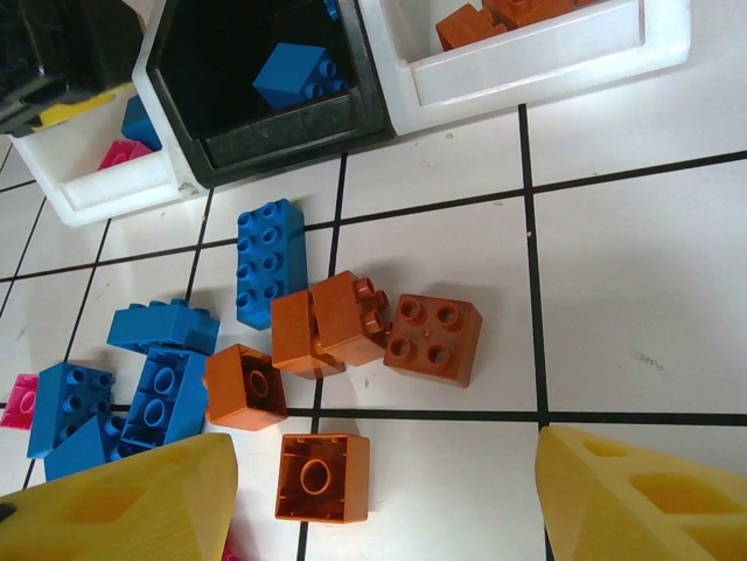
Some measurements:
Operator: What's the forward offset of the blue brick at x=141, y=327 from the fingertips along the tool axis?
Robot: 135 millimetres
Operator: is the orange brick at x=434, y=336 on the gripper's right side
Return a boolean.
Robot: true
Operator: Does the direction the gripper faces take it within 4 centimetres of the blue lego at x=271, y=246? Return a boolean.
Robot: false
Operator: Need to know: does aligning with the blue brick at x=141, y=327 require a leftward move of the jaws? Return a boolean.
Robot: true
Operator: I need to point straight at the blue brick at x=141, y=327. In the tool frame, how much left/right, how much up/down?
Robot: left 123 millimetres / down 54 millimetres
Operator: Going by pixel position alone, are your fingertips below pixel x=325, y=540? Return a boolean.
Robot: false
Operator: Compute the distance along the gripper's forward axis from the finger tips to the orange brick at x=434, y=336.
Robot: 88 millimetres
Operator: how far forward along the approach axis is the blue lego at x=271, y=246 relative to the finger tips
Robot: 153 millimetres
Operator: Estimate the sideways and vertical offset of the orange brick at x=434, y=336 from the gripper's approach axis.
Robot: right 22 millimetres / down 28 millimetres
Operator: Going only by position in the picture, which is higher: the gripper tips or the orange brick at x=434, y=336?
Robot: the orange brick at x=434, y=336
